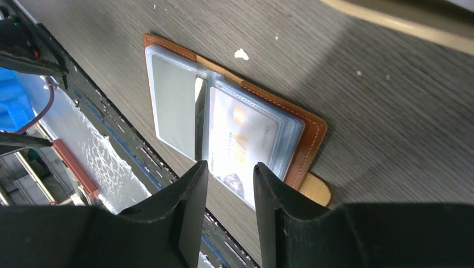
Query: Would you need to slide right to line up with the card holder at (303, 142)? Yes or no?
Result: yes
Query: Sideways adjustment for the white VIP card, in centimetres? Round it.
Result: right 1 centimeter
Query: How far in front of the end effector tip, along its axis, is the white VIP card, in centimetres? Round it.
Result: 2 centimeters
